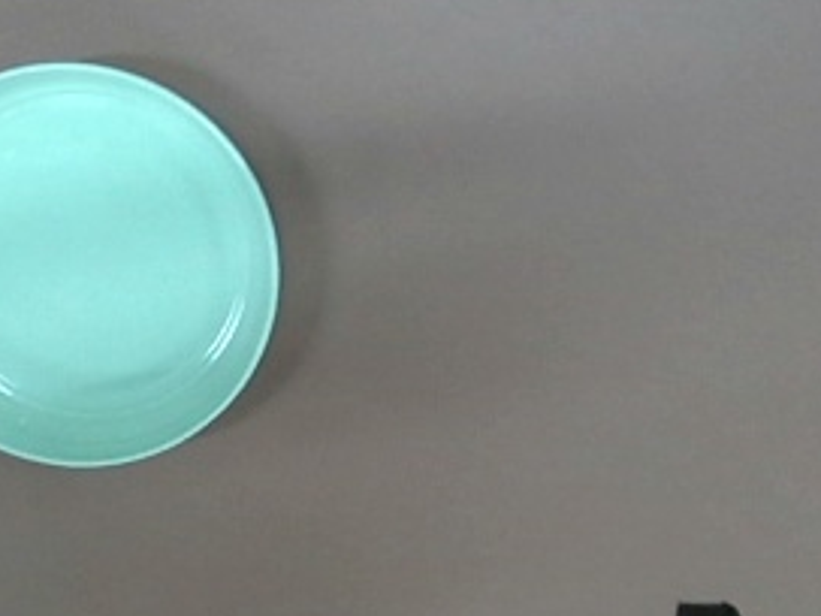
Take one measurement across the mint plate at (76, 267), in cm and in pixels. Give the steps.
Real span ≈ 19.7 cm
Edges: (73, 64), (73, 466)
Span in the image = 466 − 64 = 402 px
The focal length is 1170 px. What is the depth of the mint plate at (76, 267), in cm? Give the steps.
Depth = focal length × real span / span in the image = 1170 × 19.7 / 402 = 57.3 cm
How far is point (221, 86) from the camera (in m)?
0.569
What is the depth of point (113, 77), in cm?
54.5
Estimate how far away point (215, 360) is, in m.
0.576
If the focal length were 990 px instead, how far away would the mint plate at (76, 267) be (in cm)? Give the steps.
Depth = focal length × real span / span in the image = 990 × 19.7 / 402 = 48.5 cm
